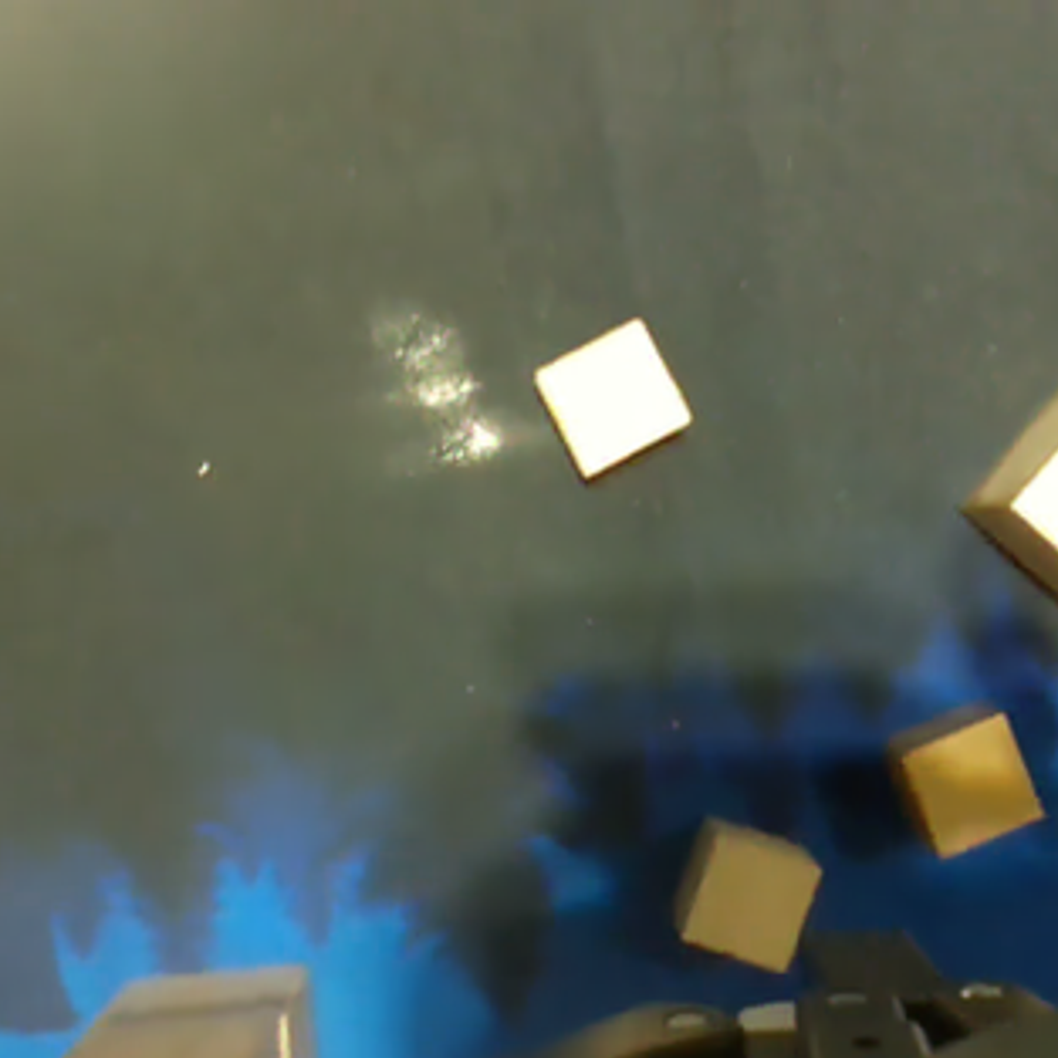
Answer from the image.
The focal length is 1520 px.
measured distance the small block near (968, 792) to the cube near (752, 883) ... 6.2 cm
grip width for the small block near (968, 792) ... 3.2 cm
the cube near (752, 883) grip opening ... 3.3 cm
measured depth of the small block near (968, 792) ... 40.6 cm
